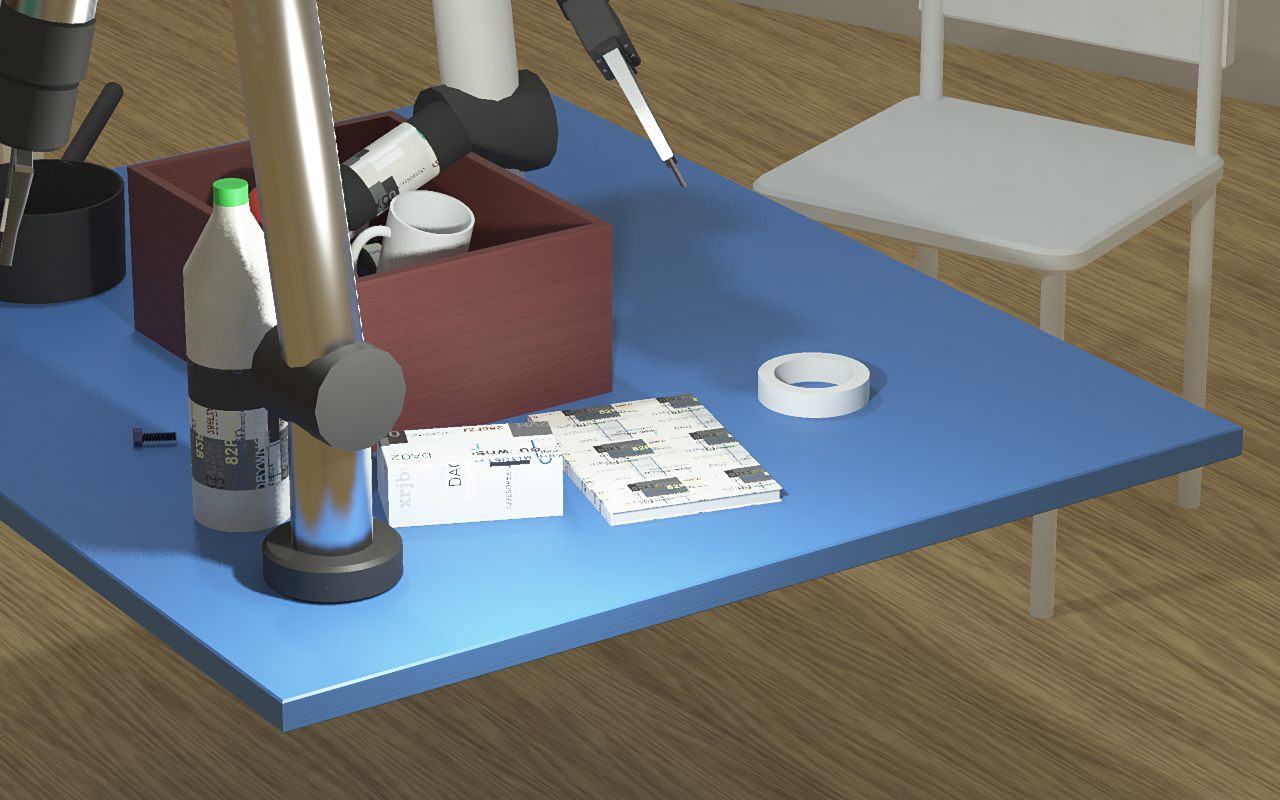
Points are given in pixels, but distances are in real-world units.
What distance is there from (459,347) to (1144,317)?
2.16 m

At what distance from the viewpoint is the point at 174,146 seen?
6761mm

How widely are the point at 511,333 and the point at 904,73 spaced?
3022mm

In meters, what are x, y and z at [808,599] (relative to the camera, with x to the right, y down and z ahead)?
(0.199, 0.236, 5.254)

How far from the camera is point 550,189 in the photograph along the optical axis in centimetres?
476.5

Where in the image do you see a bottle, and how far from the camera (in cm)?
(402, 161), 422.9 cm

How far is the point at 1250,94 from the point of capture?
6950 millimetres

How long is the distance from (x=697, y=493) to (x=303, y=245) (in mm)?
493

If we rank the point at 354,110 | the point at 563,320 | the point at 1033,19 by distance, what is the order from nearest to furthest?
1. the point at 563,320
2. the point at 1033,19
3. the point at 354,110

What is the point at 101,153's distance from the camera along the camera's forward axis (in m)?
6.73

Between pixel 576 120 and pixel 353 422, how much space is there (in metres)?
1.29

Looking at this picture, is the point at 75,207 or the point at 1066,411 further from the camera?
the point at 75,207

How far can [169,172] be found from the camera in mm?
4341

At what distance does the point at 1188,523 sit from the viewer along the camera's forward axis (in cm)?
545.6

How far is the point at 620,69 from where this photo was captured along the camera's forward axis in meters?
4.20

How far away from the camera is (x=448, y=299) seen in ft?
13.43

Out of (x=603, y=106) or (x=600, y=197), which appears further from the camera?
(x=603, y=106)

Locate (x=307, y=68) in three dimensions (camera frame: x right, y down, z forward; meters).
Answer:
(-0.271, -0.270, 3.623)
